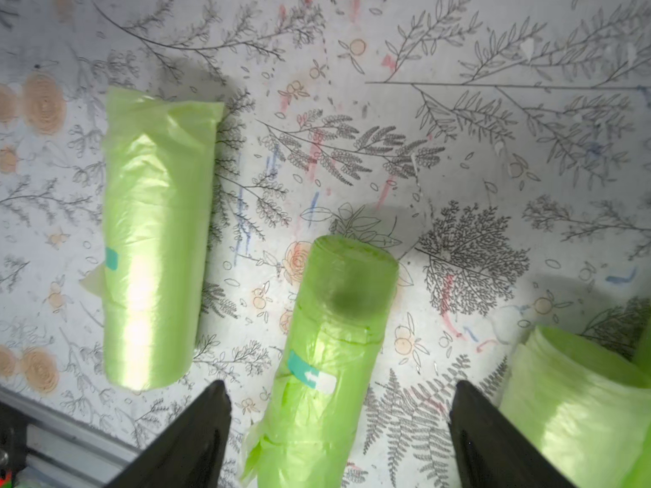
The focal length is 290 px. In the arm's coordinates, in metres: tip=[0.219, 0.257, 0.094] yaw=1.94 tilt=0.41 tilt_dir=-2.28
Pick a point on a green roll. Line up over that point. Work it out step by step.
Green roll: pixel (299, 442)
Going straight down, the gripper lands at: (359, 336)
Gap right in the picture ≈ -0.031 m
Gap up in the picture ≈ -0.057 m
Picture right, in the arm's axes = (cos(yaw), sin(yaw)) = (cos(1.94), sin(1.94)) = (-0.361, 0.933)
Picture up, in the arm's axes = (-sin(yaw), cos(yaw)) = (-0.933, -0.361)
Move = gap right × picture right + gap up × picture up = -0.031 × (-0.361, 0.933) + (-0.057) × (-0.933, -0.361) = (0.064, -0.008) m
New position = tip + move = (0.219, 0.257) + (0.064, -0.008) = (0.283, 0.249) m
Distance to move = √(0.064² + (-0.008)²) = 0.064 m
Lined up already (within 0.02 m)? 0.064 ≥ 0.02, so no
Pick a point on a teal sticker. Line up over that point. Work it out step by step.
Teal sticker: pixel (110, 251)
Going straight down, the gripper lands at: (359, 336)
Gap right in the picture ≈ -0.135 m
Gap up in the picture ≈ 0.035 m
Picture right, in the arm's axes = (cos(yaw), sin(yaw)) = (cos(1.94), sin(1.94)) = (-0.361, 0.933)
Picture up, in the arm's axes = (-sin(yaw), cos(yaw)) = (-0.933, -0.361)
Move = gap right × picture right + gap up × picture up = -0.135 × (-0.361, 0.933) + 0.035 × (-0.933, -0.361) = (0.016, -0.139) m
New position = tip + move = (0.219, 0.257) + (0.016, -0.139) = (0.235, 0.118) m
Distance to move = √(0.016² + (-0.139)²) = 0.140 m
Lined up already (within 0.02 m)? 0.140 ≥ 0.02, so no
